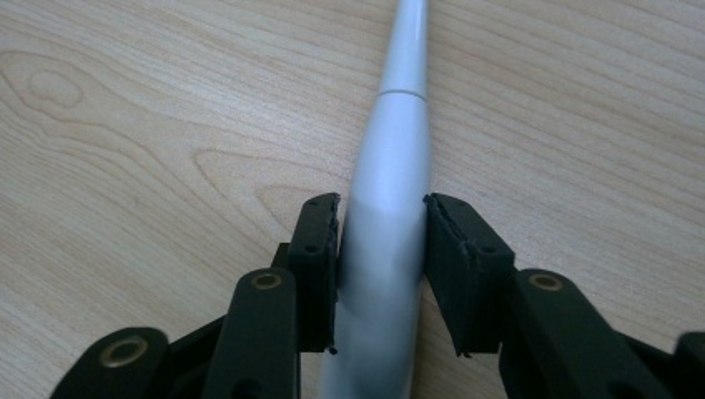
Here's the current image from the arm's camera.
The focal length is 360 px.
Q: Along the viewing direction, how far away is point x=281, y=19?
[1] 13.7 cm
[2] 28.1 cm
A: [1] 13.7 cm
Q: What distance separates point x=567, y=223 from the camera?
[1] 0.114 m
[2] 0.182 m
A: [1] 0.114 m
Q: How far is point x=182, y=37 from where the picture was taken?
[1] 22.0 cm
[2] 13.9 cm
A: [2] 13.9 cm
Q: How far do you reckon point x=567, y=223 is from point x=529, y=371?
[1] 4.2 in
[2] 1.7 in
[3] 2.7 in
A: [3] 2.7 in
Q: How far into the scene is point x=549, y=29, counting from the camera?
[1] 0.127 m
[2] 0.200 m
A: [1] 0.127 m
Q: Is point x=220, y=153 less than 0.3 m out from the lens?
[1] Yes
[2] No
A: [1] Yes
